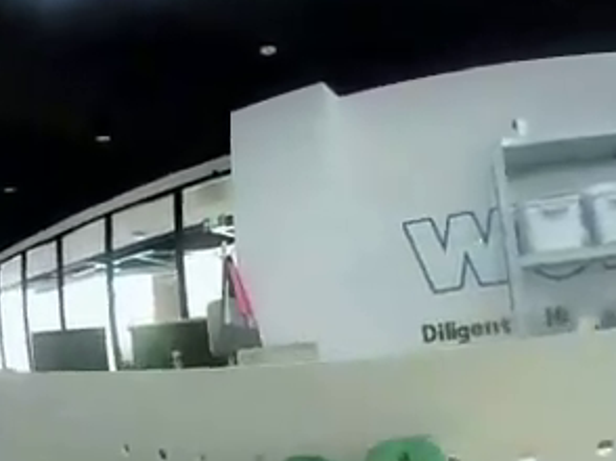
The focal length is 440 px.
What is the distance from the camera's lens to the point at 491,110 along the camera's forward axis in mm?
2540

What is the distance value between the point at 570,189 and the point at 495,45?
104.1cm

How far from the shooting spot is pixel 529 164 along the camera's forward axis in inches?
83.35

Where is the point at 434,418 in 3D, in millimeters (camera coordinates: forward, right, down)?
(128, 39, 60)

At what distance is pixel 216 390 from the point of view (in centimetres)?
16.4

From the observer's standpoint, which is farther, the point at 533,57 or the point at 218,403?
the point at 533,57

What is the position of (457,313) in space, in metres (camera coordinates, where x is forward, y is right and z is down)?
(2.474, 0.877, 0.485)

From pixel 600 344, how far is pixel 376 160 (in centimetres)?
277.8

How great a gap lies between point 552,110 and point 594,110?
27.2 centimetres

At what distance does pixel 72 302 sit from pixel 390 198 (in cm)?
421.0

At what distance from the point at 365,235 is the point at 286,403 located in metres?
2.65

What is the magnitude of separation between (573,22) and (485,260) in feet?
5.28

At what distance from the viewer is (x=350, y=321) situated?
2632mm

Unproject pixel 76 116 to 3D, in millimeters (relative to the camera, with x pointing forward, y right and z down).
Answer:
(3009, -1814, -899)

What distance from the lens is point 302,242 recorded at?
2784 millimetres

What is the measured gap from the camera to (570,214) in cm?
174.0

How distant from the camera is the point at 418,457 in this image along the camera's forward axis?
0.12m

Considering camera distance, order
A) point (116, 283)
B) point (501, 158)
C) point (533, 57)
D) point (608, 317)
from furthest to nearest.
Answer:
point (116, 283)
point (533, 57)
point (608, 317)
point (501, 158)

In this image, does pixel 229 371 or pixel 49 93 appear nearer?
pixel 229 371

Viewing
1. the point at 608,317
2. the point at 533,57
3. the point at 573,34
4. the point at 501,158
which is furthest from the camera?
the point at 533,57

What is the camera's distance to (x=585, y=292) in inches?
84.86

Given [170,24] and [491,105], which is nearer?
[170,24]

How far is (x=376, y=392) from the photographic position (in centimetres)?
13.7
